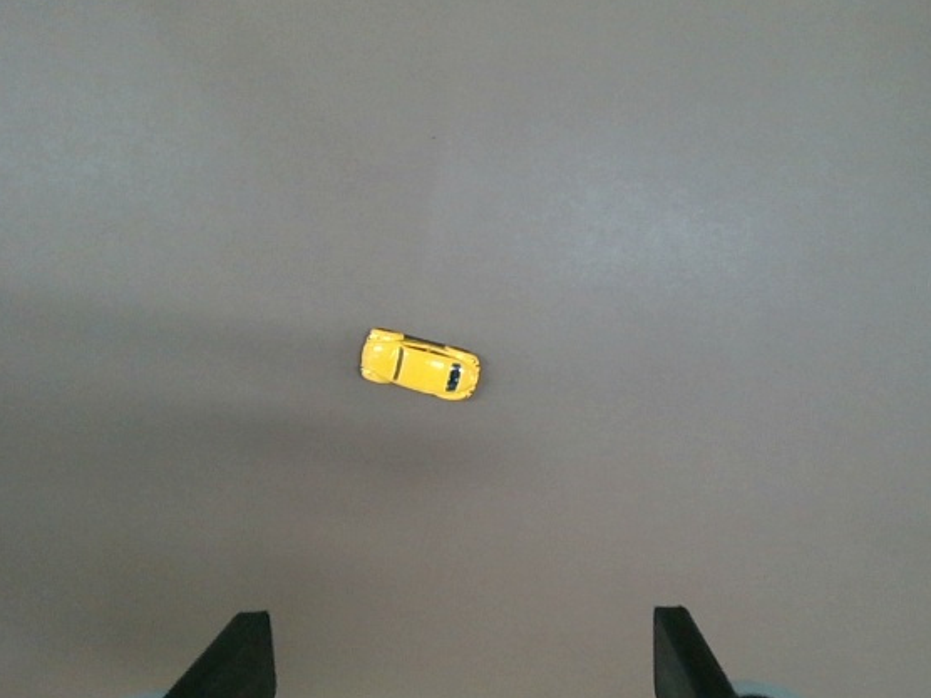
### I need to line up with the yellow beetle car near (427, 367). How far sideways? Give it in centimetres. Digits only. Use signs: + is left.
+5

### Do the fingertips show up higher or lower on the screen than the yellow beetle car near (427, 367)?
lower

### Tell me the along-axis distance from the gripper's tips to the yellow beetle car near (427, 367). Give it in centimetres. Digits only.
40

